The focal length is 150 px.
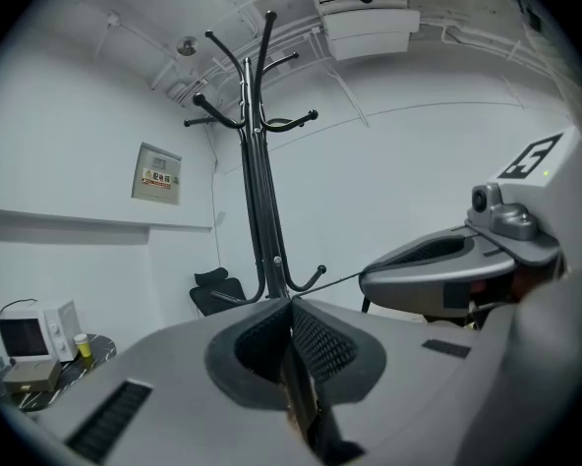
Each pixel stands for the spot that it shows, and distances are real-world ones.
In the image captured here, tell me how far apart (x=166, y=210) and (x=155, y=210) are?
102 mm

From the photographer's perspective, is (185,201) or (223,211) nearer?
(185,201)

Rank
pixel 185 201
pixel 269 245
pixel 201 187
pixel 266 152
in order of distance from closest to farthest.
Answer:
pixel 269 245
pixel 266 152
pixel 185 201
pixel 201 187

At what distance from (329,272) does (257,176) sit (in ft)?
3.540

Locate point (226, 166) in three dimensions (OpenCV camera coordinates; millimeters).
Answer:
(-770, -793, 1592)

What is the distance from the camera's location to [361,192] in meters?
1.086

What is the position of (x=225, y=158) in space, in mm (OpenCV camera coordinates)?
(-801, -909, 1605)

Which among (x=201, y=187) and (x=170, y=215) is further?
(x=201, y=187)

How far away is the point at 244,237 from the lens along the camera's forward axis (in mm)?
1458

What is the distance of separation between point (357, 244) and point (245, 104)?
1.106 m

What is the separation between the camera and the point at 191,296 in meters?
1.041

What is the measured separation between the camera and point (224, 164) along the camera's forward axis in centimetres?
160.7

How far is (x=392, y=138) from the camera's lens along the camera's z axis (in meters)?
0.974

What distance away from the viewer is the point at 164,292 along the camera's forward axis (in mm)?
966

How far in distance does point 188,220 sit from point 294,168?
1135 millimetres

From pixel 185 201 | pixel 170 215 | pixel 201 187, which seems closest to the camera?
pixel 170 215

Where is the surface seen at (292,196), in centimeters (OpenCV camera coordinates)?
(1.4, -32.6, 128.4)

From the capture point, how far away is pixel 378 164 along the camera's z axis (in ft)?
3.391

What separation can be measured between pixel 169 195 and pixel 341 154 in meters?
1.597

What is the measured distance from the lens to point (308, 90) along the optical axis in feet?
4.005

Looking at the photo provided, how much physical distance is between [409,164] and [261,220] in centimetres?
132.7

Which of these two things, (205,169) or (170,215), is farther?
(205,169)

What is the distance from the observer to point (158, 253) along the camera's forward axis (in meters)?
0.996
